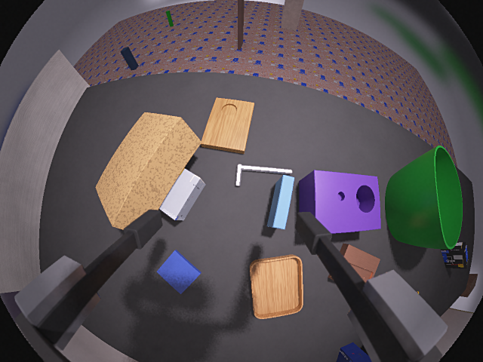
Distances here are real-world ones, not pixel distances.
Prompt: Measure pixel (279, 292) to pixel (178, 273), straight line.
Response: roughly 14 centimetres

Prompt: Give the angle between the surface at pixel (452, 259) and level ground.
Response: roughly 90°

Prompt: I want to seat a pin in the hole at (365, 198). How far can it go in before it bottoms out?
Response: roughly 4 centimetres

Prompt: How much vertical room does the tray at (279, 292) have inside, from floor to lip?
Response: roughly 1 centimetre

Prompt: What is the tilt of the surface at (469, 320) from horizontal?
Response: roughly 90°

